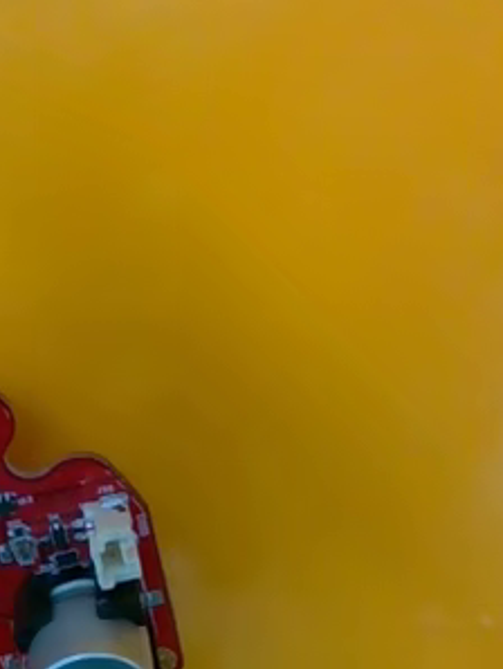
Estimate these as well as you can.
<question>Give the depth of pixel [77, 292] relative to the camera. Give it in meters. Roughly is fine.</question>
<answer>0.11 m</answer>
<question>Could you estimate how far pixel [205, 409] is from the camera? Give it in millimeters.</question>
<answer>120 mm</answer>
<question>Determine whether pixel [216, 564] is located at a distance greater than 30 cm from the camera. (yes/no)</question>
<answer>no</answer>
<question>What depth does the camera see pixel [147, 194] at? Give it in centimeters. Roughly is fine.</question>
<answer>11 cm</answer>
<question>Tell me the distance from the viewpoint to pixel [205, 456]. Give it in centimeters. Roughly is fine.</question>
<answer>12 cm</answer>
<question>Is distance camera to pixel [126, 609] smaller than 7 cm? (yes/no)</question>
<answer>no</answer>
